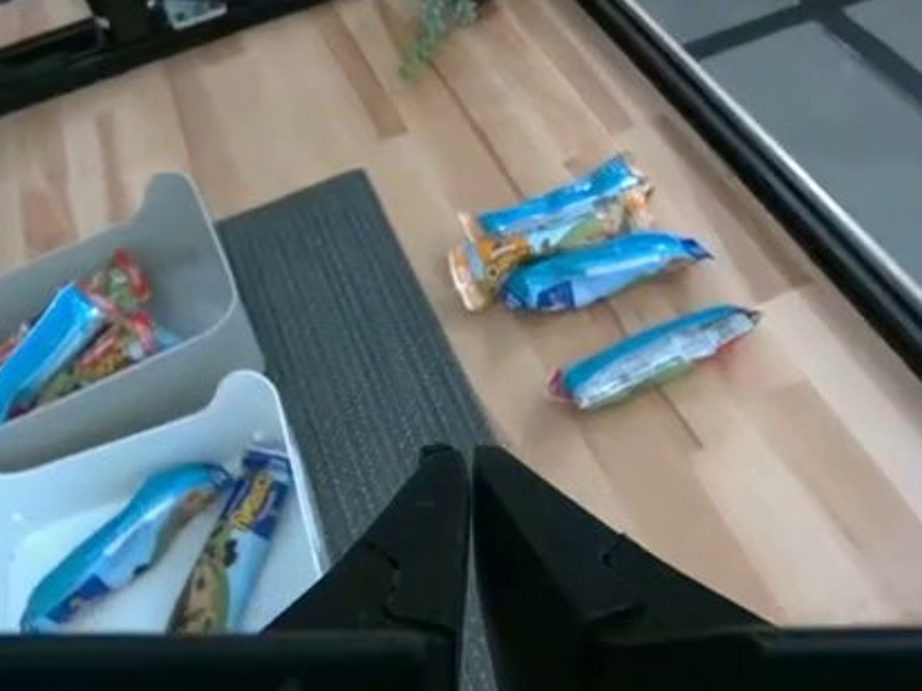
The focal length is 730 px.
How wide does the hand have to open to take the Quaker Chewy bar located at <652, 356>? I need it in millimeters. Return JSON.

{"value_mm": 30}

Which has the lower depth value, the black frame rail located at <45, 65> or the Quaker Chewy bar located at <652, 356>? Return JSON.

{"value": "Quaker Chewy bar"}

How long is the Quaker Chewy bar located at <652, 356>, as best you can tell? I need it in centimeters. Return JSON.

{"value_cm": 12.3}

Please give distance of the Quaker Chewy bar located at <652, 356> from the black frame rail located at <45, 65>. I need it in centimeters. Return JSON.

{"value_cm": 57.8}

